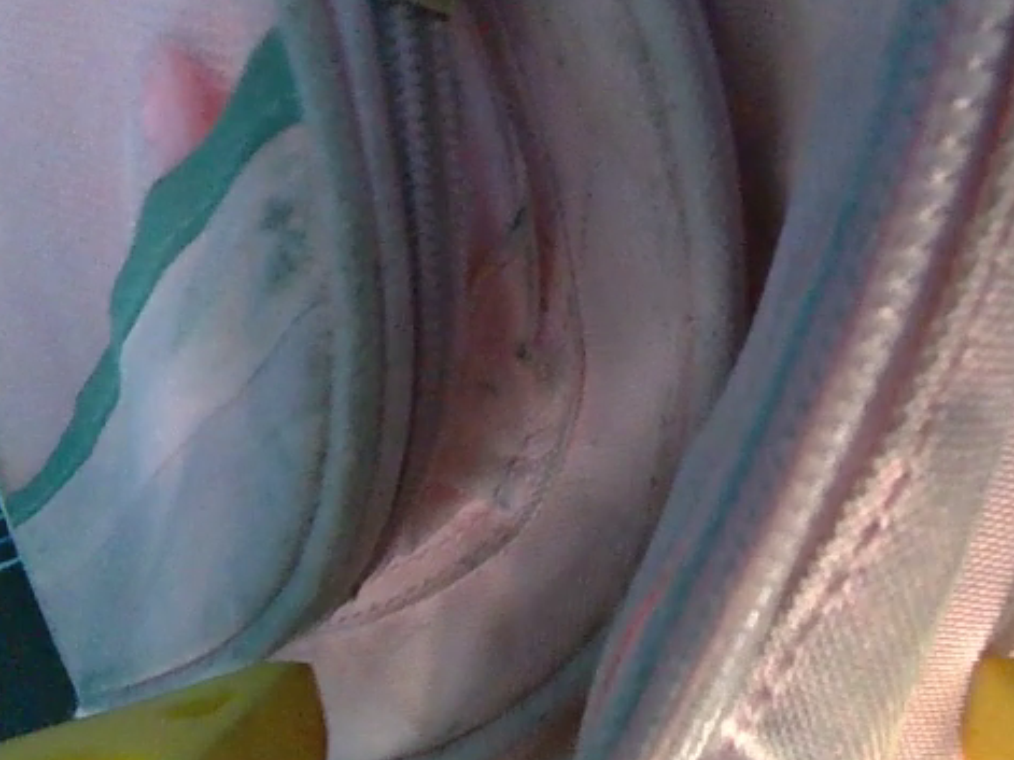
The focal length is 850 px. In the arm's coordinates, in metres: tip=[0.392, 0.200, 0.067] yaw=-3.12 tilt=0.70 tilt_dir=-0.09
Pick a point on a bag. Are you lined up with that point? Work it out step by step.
Bag: pixel (799, 578)
Spot straight below the gripper: (642, 704)
Error right in the picture ≈ 0.018 m
Error up in the picture ≈ 0.024 m
Picture right, in the arm's axes = (cos(yaw), sin(yaw)) = (cos(-3.12), sin(-3.12)) = (-1.000, -0.022)
Picture up, in the arm's axes = (-sin(yaw), cos(yaw)) = (0.022, -1.000)
Move = error right · picture right + error up · picture up = 0.018 · (-1.000, -0.022) + 0.024 · (0.022, -1.000) = (-0.017, -0.024) m
New position = tip + move = (0.392, 0.200) + (-0.017, -0.024) = (0.375, 0.176) m
Length of the move = √((-0.017)² + (-0.024)²) = 0.029 m
Lined up (within 0.02 m)? 0.029 ≥ 0.02, so no
